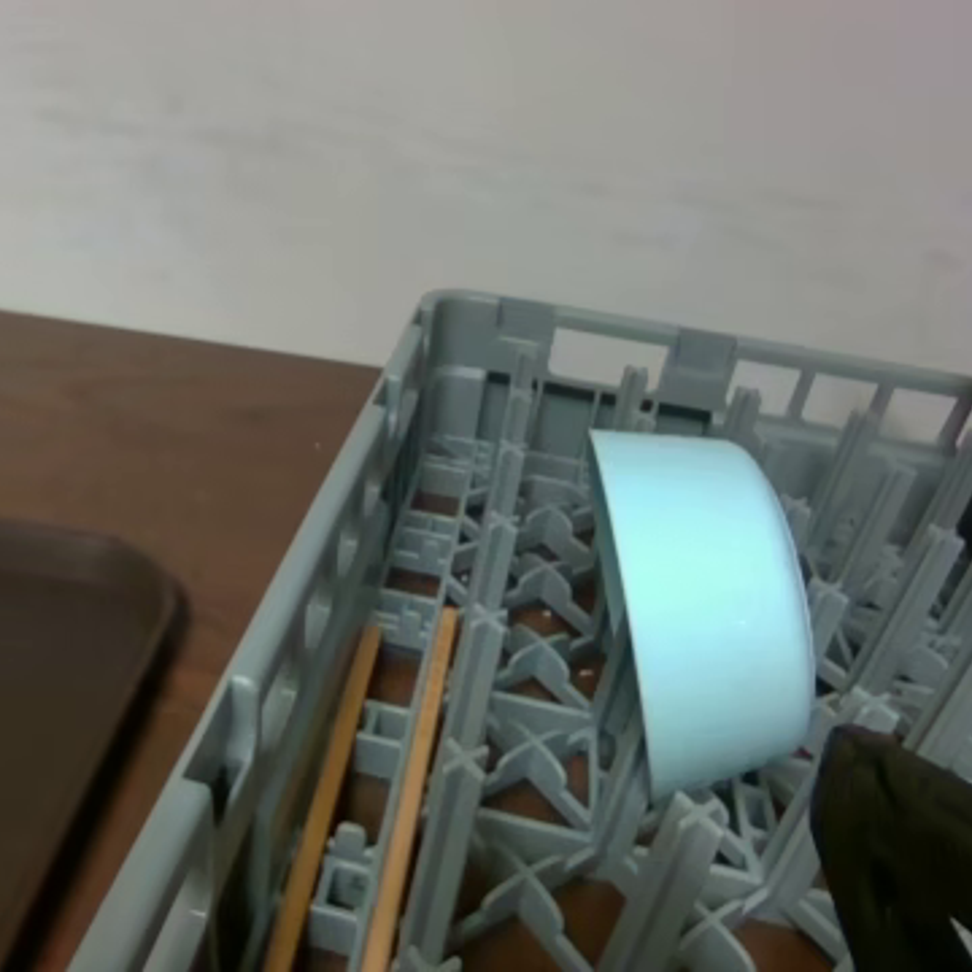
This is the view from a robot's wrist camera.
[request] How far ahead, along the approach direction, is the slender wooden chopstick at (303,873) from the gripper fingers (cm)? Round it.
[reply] 11 cm
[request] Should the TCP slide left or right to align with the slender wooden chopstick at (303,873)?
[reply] Left
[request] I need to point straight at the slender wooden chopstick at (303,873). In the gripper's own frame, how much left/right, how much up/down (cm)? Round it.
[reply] 2 cm to the left; 13 cm down
